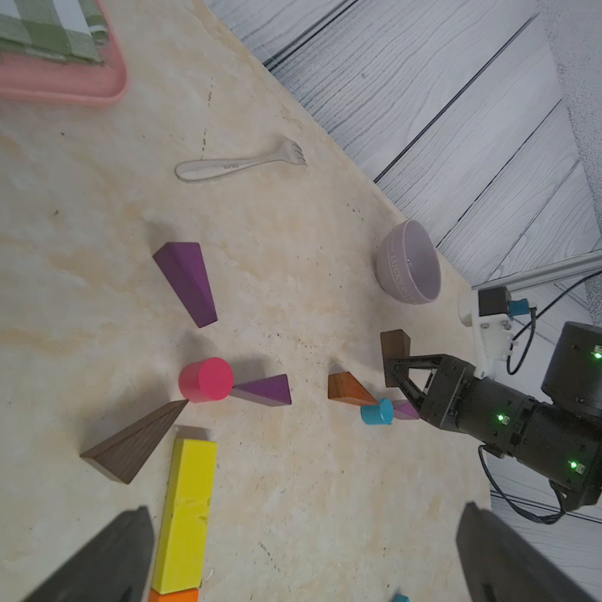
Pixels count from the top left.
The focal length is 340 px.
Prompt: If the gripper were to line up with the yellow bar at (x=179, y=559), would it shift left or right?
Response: left

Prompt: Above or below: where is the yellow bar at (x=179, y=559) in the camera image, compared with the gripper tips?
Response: below

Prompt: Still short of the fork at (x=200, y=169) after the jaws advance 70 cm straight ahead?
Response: nope

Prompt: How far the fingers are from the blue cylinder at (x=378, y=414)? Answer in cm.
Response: 32.0 cm

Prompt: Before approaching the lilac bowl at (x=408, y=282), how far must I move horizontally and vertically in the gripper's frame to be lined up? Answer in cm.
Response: right: 14.9 cm, down: 7.0 cm

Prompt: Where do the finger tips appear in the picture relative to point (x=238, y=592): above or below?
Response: above

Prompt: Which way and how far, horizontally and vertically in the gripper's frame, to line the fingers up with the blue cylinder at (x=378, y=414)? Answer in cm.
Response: right: 9.5 cm, down: 17.8 cm

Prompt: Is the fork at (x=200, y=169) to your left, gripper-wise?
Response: yep

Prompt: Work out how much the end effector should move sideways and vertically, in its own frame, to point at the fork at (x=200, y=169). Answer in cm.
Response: left: 8.7 cm, up: 6.5 cm

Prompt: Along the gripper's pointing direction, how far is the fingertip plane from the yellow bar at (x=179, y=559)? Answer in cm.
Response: 7.5 cm

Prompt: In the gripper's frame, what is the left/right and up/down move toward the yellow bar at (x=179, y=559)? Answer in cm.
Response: left: 7.7 cm, down: 14.3 cm

